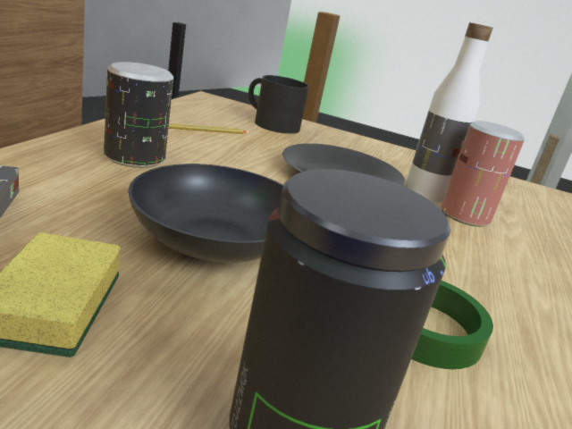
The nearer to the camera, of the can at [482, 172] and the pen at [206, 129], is the can.
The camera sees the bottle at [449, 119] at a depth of 66 cm.
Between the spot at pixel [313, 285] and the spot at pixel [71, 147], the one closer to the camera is the spot at pixel [313, 285].
